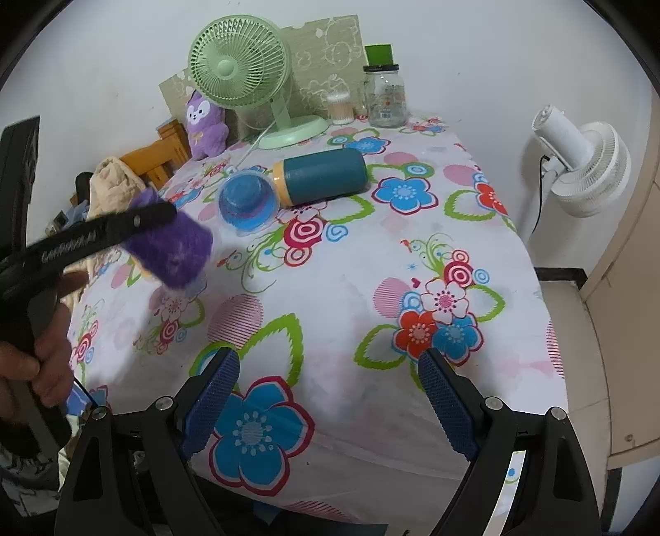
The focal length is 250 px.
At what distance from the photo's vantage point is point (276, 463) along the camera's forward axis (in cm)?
13.7

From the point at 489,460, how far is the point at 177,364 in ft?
0.799

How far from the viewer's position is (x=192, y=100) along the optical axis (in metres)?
0.486

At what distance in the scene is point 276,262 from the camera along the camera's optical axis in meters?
0.254

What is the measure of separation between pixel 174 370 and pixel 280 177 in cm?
23.4

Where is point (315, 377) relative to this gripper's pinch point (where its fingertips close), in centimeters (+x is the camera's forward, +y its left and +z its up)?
(4.4, 1.0, -3.2)

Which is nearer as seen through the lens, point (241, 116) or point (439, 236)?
point (439, 236)

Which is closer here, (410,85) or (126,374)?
(126,374)

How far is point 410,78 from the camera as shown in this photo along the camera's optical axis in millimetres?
440

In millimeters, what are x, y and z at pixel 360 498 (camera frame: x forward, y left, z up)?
(113, -20, -133)

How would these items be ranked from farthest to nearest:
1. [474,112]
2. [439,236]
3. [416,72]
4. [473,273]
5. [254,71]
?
[474,112] → [416,72] → [254,71] → [439,236] → [473,273]

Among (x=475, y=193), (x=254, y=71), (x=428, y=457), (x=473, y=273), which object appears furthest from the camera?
(x=254, y=71)

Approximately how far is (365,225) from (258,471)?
0.802 ft

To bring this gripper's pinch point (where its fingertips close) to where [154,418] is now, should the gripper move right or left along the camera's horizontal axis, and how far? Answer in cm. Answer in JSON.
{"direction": "left", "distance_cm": 5.6}

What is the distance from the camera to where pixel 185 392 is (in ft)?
0.246

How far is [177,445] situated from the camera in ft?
0.174

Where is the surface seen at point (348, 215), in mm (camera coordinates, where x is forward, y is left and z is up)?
(278, -23, 76)

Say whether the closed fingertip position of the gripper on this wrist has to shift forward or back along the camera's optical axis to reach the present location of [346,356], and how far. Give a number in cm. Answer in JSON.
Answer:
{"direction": "forward", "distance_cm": 5.0}

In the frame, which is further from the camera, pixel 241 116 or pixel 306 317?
pixel 241 116

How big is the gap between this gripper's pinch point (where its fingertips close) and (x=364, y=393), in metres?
0.054

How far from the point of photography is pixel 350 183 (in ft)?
0.926

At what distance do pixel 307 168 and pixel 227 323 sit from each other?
0.191 m

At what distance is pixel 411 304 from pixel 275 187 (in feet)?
0.646

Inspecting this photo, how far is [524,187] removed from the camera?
0.581m

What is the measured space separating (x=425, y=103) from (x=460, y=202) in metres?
0.429

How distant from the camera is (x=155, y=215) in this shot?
139 mm

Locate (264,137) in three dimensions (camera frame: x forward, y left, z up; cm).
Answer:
(49.5, 14.3, 32.6)
